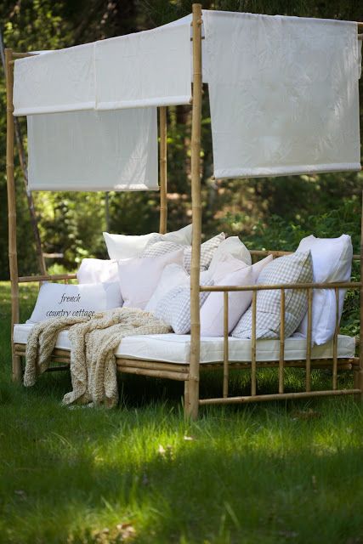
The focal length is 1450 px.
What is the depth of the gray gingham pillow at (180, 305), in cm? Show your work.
Edge pixels: (189, 284), (168, 325)
Actual size: about 23.2 cm
Apparent size = sqrt((189 - 168)^2 + (325 - 284)^2) = 46 px
Depth = focal length * actual size / apparent size = 1450 * 23.2 / 46 = 731.3 cm
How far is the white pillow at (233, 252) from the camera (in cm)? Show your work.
Edge pixels: (208, 268), (251, 260)
Actual size: about 23.9 cm
Apparent size = sqrt((251 - 208)^2 + (268 - 260)^2) = 44 px
Depth = focal length * actual size / apparent size = 1450 * 23.9 / 44 = 787.6 cm
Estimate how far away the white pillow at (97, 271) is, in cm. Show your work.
Edge pixels: (76, 272), (117, 272)
Actual size: about 25.8 cm
Apparent size = 117 - 76 = 41 px
Depth = focal length * actual size / apparent size = 1450 * 25.8 / 41 = 912.4 cm
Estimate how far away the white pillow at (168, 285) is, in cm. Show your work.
Edge pixels: (145, 309), (187, 273)
Actual size: about 31.1 cm
Apparent size = sqrt((187 - 145)^2 + (309 - 273)^2) = 55 px
Depth = focal length * actual size / apparent size = 1450 * 31.1 / 55 = 819.9 cm
